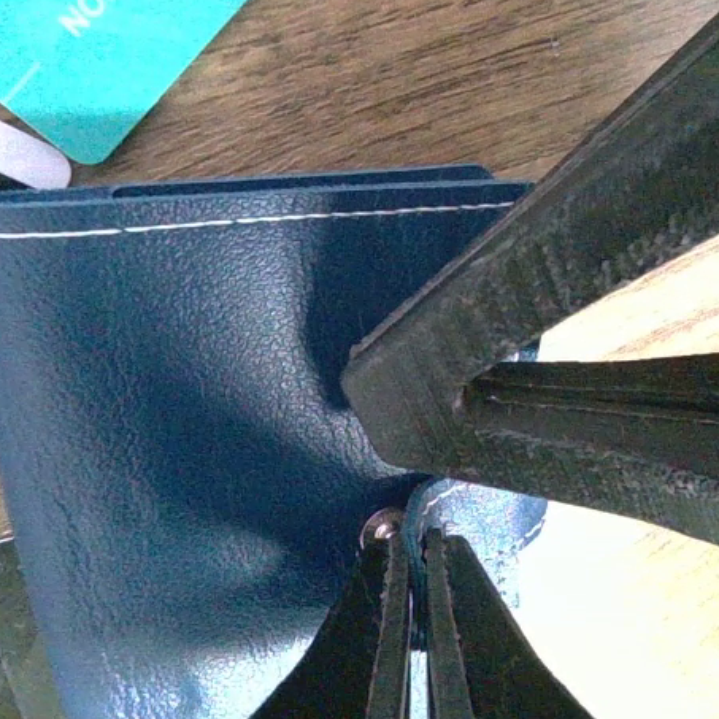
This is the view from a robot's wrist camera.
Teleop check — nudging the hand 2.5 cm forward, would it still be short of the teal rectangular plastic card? No
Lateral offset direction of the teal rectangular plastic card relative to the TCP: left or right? Left, no doubt.
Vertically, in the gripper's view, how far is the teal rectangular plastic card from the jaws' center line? Around 7.3 cm up, I think.
